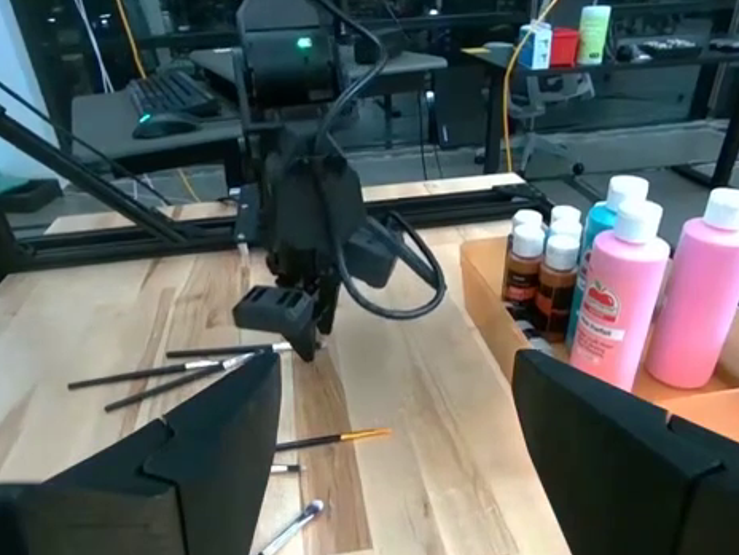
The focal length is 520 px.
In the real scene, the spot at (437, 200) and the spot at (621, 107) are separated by 3668 millimetres, point to point.
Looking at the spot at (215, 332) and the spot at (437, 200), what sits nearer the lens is the spot at (215, 332).
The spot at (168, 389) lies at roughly 454 millimetres from the camera.
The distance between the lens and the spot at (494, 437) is 396 millimetres.
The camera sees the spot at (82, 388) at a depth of 459 millimetres.
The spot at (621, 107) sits 3803 millimetres from the camera.
